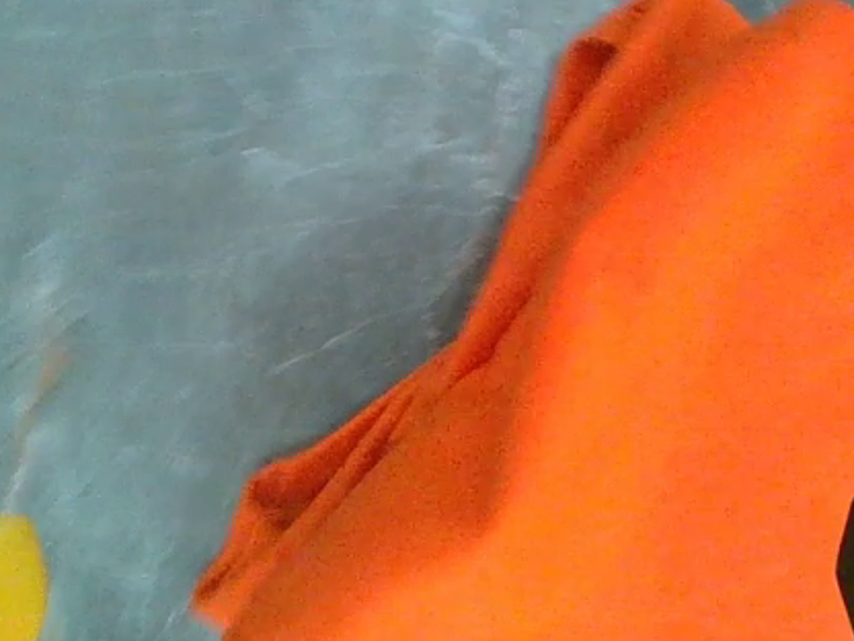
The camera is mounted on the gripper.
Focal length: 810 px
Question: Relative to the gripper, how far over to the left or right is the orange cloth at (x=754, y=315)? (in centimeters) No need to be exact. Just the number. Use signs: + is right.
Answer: +6

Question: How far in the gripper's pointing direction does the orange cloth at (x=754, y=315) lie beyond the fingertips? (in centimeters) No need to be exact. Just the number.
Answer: 7

